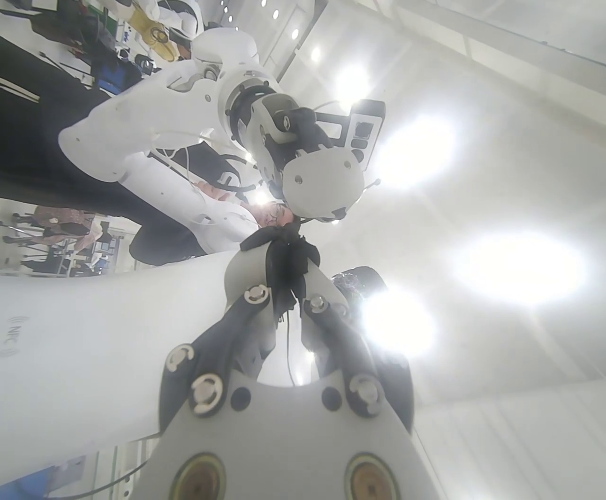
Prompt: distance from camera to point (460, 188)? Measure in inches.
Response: It's 164.8 in away.

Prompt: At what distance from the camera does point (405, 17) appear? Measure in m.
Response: That's 4.708 m.

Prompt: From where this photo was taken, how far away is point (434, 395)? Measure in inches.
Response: The camera is 178.1 in from point (434, 395).

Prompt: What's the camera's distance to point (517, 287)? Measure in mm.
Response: The camera is 3829 mm from point (517, 287).

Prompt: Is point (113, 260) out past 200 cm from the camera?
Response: yep

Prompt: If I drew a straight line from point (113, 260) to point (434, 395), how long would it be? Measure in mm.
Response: approx 7316 mm

